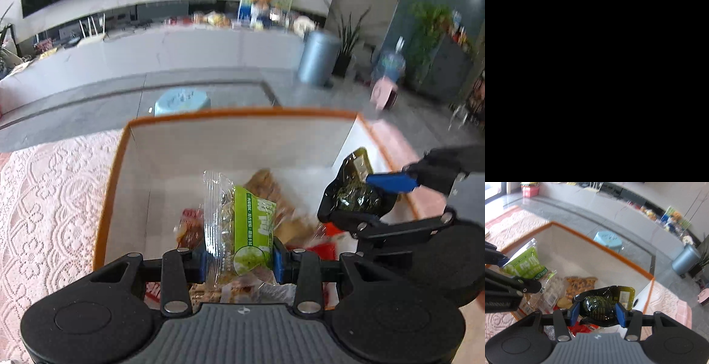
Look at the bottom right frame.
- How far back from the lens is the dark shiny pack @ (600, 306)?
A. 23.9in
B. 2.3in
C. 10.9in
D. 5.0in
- D.
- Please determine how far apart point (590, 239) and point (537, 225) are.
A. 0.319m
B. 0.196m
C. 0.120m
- A.
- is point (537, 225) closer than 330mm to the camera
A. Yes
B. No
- B.
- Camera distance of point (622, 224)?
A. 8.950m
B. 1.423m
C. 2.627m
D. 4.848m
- B.
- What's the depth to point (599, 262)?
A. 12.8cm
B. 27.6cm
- B.
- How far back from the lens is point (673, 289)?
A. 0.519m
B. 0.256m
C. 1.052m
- C.
